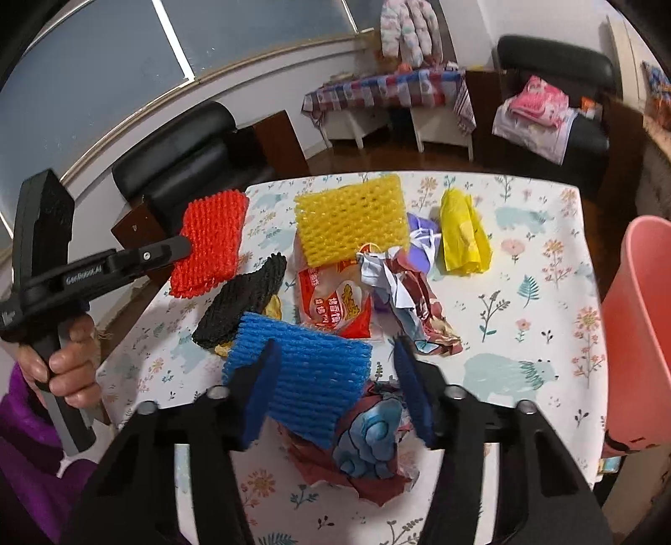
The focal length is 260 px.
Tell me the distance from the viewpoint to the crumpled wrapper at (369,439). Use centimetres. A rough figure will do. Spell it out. ten centimetres
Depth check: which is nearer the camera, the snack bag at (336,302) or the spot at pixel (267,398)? the spot at pixel (267,398)
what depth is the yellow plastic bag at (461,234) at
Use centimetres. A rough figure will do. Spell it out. nineteen centimetres
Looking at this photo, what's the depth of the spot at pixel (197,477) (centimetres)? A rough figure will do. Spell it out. four centimetres
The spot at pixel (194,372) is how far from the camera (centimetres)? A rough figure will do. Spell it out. twenty-one centimetres
